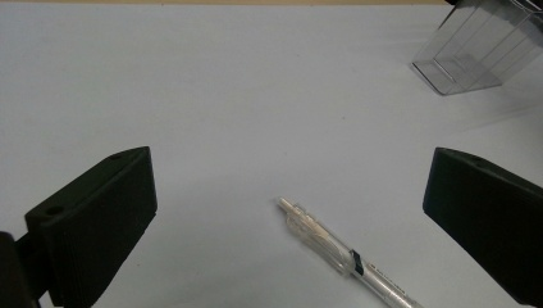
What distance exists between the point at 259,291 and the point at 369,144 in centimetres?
15.3

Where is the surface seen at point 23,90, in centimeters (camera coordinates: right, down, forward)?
(-17.9, -4.6, 19.8)

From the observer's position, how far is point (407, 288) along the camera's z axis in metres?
0.170

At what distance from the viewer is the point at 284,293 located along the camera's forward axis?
6.04 inches

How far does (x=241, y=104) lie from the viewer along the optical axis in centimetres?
23.7

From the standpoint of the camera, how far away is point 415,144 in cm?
25.3

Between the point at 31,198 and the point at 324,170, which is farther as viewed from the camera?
the point at 324,170

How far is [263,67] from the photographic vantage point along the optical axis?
0.277 meters

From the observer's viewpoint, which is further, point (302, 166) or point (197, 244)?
point (302, 166)

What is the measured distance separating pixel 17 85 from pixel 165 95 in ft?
0.334

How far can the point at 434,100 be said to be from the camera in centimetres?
30.5

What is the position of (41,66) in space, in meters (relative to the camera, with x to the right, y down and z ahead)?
(-0.181, -0.069, 0.216)

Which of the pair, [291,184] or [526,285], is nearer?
[526,285]

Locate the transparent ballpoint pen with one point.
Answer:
[346, 256]

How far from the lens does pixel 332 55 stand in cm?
31.7

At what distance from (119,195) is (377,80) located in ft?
0.970

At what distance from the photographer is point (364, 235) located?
0.609 ft

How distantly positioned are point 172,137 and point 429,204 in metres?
0.168
